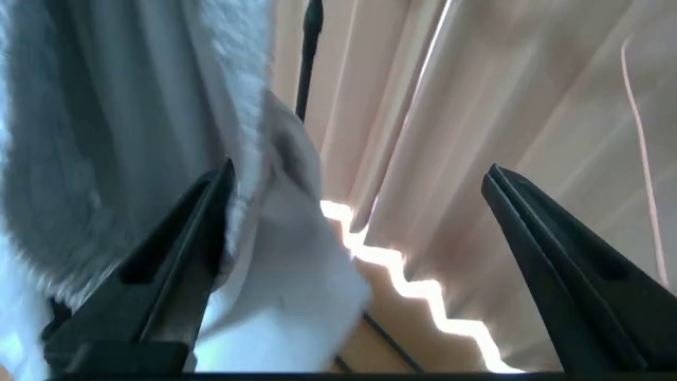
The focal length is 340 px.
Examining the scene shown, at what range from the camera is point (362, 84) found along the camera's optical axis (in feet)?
2.821

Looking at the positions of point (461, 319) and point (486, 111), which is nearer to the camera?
point (486, 111)

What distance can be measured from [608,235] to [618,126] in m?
0.234

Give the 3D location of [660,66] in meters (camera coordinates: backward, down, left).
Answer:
(-0.512, -0.188, -0.487)

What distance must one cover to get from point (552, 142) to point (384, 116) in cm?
37.5

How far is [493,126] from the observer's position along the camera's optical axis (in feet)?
2.364

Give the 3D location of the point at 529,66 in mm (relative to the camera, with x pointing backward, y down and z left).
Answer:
(-621, -228, -351)

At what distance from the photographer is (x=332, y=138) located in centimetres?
106.4

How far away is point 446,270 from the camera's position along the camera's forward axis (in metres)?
1.058

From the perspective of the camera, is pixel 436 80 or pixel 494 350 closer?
pixel 436 80

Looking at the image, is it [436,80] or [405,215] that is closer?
[436,80]

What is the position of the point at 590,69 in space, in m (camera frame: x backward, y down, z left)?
(-0.567, -0.203, -0.424)

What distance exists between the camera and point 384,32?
73.6 centimetres

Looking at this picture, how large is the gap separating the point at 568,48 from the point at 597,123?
143mm

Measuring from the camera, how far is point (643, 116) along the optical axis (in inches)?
21.89

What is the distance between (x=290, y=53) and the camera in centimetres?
100.7

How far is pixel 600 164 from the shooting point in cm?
63.3

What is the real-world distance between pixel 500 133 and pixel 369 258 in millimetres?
613

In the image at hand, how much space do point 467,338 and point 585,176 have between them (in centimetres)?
60.8

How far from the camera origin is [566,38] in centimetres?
56.7

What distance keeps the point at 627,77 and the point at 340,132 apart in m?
0.657
